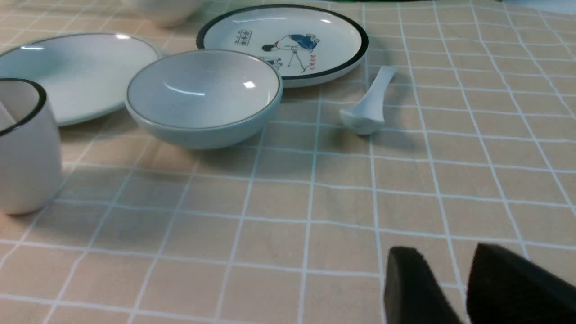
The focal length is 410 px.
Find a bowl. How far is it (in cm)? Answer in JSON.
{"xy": [202, 96], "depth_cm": 39.1}
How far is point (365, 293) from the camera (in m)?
0.25
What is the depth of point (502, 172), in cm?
33.6
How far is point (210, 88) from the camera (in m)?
0.39
